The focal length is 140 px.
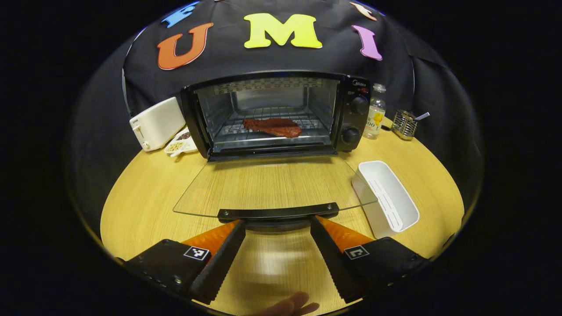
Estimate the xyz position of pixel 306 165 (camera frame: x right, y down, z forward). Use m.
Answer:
(0.053, 0.010, 0.274)

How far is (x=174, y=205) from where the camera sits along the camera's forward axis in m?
0.196

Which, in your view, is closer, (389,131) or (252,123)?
(252,123)

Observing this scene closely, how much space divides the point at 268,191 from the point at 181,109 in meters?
0.594

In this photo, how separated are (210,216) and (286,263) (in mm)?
134

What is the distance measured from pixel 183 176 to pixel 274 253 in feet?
0.846

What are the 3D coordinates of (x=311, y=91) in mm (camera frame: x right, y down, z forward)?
(91, -225, 349)

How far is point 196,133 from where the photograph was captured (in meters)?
0.226

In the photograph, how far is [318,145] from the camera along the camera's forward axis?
10.57 inches

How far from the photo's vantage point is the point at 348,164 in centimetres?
26.9

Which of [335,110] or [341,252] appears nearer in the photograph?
[341,252]

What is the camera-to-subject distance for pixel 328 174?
0.250 metres

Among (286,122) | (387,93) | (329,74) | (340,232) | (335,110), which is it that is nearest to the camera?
(340,232)

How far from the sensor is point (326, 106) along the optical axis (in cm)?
26.3

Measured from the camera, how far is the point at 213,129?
264 mm

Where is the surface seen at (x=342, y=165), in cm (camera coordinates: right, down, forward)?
(12.9, 1.0, 26.7)

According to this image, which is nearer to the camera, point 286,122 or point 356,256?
point 356,256

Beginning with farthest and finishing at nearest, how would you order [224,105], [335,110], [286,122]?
1. [224,105]
2. [286,122]
3. [335,110]

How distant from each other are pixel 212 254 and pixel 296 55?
679mm

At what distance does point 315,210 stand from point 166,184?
311mm

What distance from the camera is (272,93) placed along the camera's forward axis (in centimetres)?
38.5

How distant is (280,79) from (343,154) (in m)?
0.222

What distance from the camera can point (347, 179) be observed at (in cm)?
23.6
